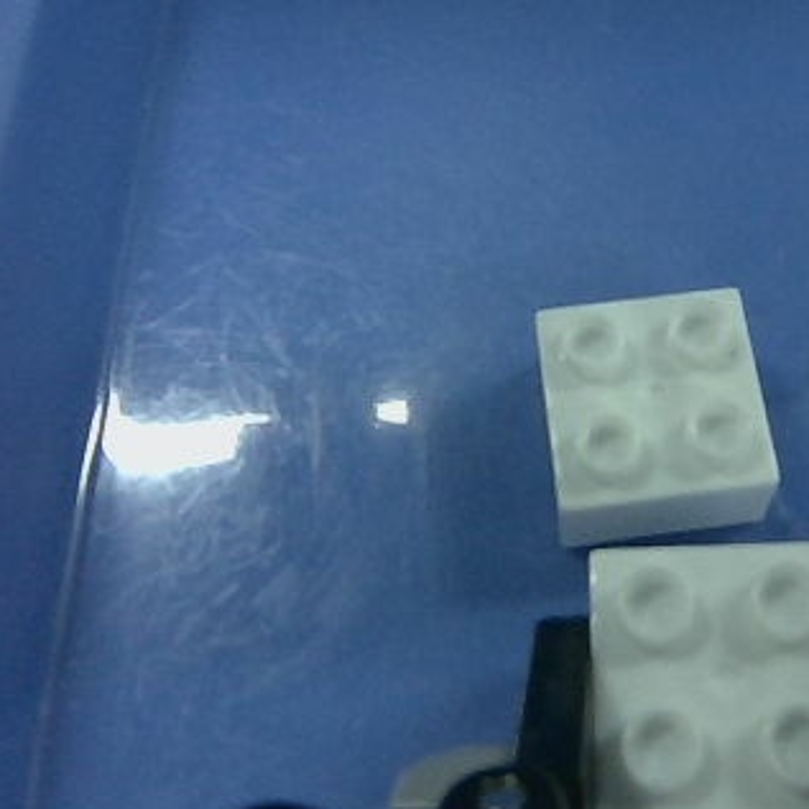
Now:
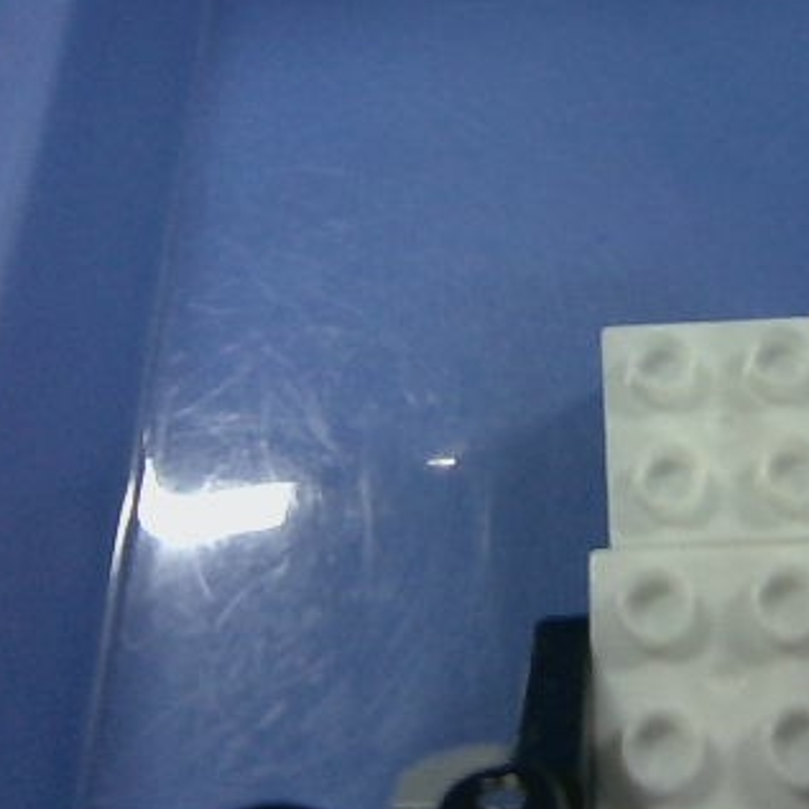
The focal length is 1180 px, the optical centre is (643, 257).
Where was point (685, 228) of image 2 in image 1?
[616, 174]
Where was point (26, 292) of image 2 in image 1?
[8, 211]
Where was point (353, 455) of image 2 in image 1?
[305, 370]
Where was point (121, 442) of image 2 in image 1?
[92, 351]
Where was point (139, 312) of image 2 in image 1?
[110, 234]
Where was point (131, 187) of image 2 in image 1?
[104, 119]
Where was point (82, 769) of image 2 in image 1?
[54, 637]
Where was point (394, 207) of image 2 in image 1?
[348, 146]
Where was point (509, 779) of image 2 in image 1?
on the gripper
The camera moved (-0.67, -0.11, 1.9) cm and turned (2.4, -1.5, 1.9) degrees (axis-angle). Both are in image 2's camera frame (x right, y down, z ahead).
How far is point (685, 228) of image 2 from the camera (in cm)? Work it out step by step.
In image 1: (616, 174)
Lens distortion: small
With the camera's turn undone = (616, 174) rotated by (-2.4, 1.5, -1.9) degrees = (645, 224)
Disparity in x = 645 - 685 = -40 px
Pixels from centre = 645 - 643 = 2 px
Depth = (focal length * move right - pixels from centre * move ahead) / disparity = (1180 * (-0.67) - 2 * 1.9) / (-40) = (-790.6 - 3.8) / (-40) = -794.4 / (-40) = 19.9 cm
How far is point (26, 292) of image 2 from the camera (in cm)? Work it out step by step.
In image 1: (8, 211)
Lens distortion: small
With the camera's turn undone = (8, 211) rotated by (-2.4, 1.5, -1.9) degrees = (47, 281)
Disparity in x = 47 - 26 = 21 px
Pixels from centre = 47 - 643 = -596 px
Depth = (focal length * move right - pixels from centre * move ahead) / disparity = (1180 * (-0.67) - (-596) * 1.9) / 21 = (-790.6 - (-1132.4)) / 21 = 341.8 / 21 = 16.3 cm
